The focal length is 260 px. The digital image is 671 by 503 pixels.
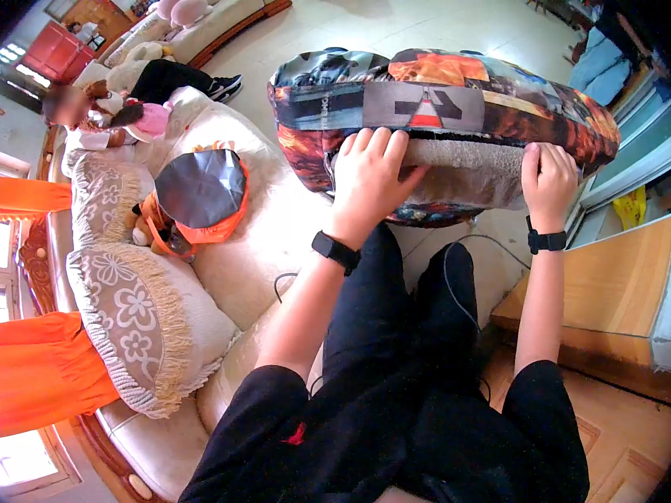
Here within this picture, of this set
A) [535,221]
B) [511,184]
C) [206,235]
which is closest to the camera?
[535,221]

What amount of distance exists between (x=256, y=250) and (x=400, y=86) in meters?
0.689

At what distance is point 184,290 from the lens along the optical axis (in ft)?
2.311

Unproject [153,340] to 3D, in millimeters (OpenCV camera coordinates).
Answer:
(-484, 228, 531)

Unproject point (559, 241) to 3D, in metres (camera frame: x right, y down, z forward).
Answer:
(0.307, -0.020, 0.253)

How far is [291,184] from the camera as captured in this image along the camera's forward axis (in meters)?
0.796

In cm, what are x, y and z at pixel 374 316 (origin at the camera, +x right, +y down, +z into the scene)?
(8.0, 13.1, 51.0)

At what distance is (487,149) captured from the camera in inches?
10.02

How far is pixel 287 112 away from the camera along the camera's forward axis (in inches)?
11.29

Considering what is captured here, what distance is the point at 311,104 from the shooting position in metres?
0.274

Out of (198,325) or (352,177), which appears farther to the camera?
(198,325)

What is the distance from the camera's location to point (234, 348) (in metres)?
0.724

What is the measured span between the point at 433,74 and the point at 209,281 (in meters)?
0.919

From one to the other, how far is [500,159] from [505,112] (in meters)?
0.065

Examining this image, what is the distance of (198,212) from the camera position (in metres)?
0.752

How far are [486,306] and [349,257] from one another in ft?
3.235

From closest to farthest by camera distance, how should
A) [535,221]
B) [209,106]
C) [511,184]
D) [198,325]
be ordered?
[535,221] → [511,184] → [198,325] → [209,106]

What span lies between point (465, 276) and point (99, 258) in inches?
43.00

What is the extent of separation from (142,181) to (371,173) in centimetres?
113.5

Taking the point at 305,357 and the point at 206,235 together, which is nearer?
the point at 305,357

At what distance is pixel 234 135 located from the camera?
3.009ft

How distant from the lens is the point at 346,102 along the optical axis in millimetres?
271

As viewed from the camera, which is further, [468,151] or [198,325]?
[198,325]
